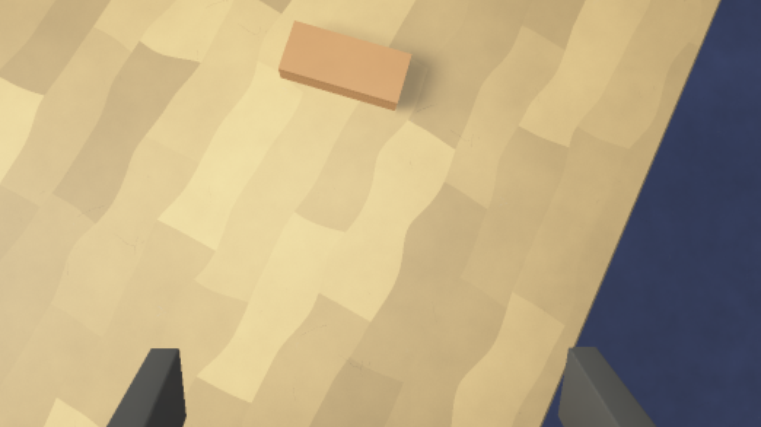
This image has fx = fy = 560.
- what depth is the block at
Roughly is fine.
- 38cm
- Along the approach direction, how far is pixel (217, 376) past the fingertips? Roughly is fine.
- 17cm
- Is the fingertip distance to pixel (646, 171) shorter than 40cm?
- Yes
- distance left right from fingers to pixel (217, 376)? Roughly is fine.
- Left: 9cm
- Pixel (420, 31): how far in front of the fingers, along the direction the hand points? Roughly is fine.
- 28cm
- Could you work out how far sideways the hand has to go to line up with pixel (420, 31)? Roughly is fine.
- Right: 5cm
- Which way and how far, horizontally and vertically, to line the fingers up with the block? Roughly is fine.
- Left: 1cm; up: 5cm
